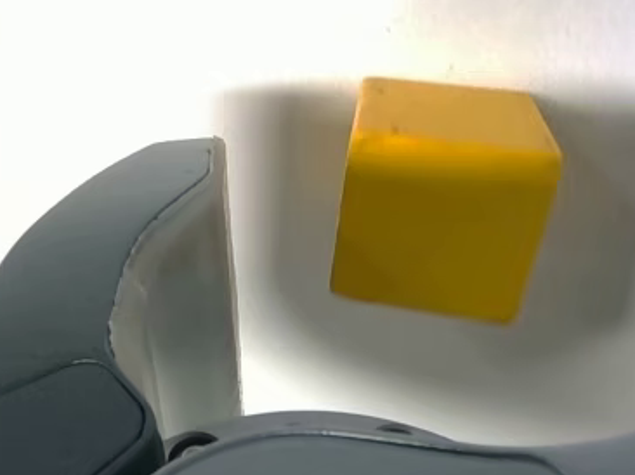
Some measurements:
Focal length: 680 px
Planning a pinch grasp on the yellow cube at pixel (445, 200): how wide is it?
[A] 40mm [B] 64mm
A
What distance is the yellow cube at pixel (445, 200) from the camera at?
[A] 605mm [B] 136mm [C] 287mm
B
